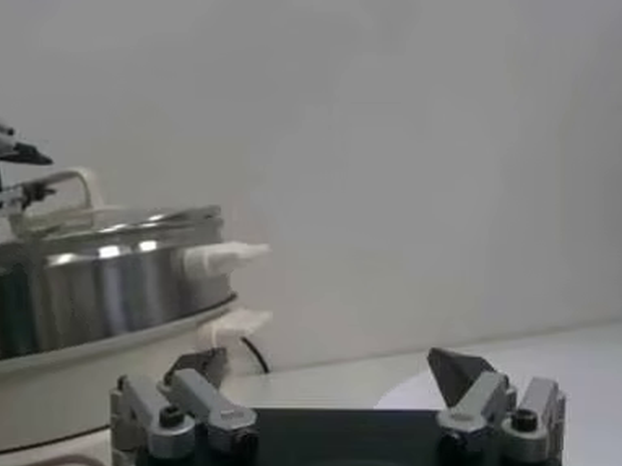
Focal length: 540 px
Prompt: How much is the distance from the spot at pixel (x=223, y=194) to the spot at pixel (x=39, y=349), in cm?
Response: 46.2

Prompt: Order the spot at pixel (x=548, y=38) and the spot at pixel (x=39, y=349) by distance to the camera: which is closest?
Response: spot at pixel (x=39, y=349)

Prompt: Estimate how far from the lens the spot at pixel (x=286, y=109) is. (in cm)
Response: 76.2

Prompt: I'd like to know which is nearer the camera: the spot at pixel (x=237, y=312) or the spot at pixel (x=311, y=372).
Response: spot at pixel (x=237, y=312)

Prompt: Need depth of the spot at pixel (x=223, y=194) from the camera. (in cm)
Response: 77.5

